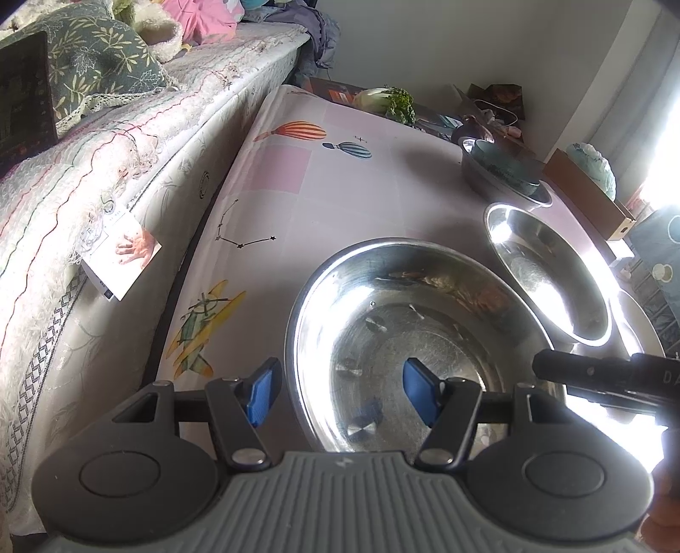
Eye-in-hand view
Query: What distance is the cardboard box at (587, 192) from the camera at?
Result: about 83.4cm
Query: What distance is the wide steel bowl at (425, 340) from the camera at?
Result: about 19.1cm
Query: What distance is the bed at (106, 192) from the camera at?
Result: about 15.2cm
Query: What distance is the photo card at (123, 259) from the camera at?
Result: about 18.3cm
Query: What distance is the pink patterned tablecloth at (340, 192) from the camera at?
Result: about 29.9cm
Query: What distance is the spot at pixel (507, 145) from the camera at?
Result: about 140.5cm
